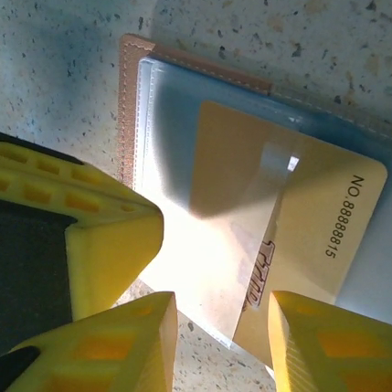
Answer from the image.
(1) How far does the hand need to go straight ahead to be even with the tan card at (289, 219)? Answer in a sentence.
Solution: Along the gripper's pointing direction, the tan card at (289, 219) lies ahead of the fingertips by 2.0 centimeters.
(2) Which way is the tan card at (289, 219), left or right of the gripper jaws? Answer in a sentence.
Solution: Compared with the jaws, the tan card at (289, 219) is off to the right.
